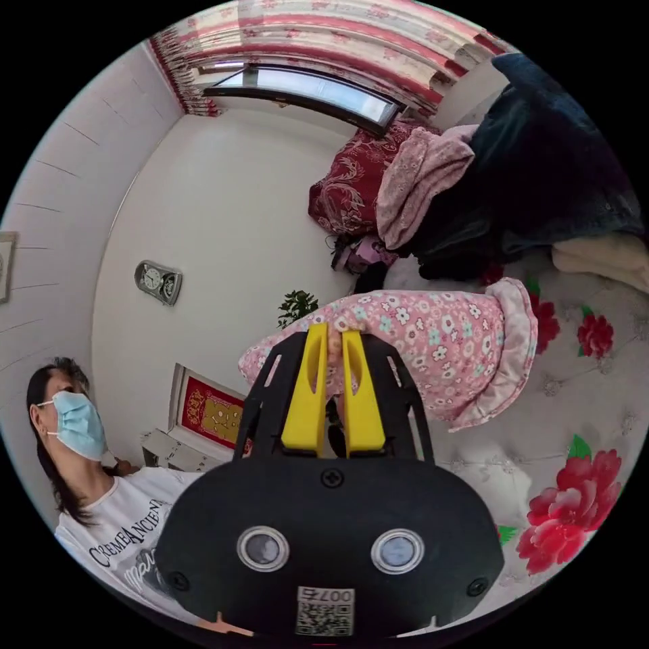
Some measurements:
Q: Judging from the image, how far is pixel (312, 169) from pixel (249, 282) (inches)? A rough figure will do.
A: 39 inches
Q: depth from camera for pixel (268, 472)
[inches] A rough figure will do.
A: 2 inches
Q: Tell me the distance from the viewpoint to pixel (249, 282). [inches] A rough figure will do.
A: 48 inches
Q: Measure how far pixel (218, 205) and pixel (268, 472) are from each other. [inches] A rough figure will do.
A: 62 inches
